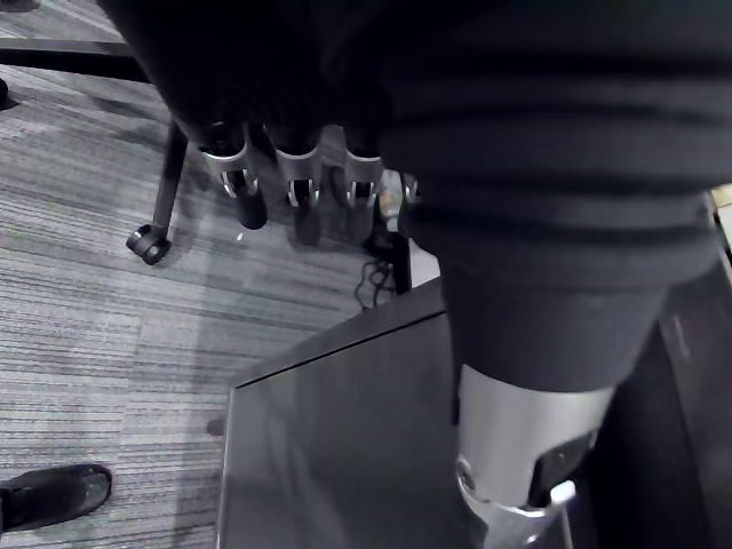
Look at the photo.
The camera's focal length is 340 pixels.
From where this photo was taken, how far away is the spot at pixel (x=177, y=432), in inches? 21.5 in.
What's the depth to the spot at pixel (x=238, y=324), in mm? 637 mm.
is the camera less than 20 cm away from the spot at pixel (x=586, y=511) Yes.
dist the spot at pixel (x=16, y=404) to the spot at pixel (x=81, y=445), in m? 0.098 m.
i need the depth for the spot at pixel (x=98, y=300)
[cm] 53.4 cm.
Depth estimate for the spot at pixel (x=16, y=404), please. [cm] 45.6 cm.
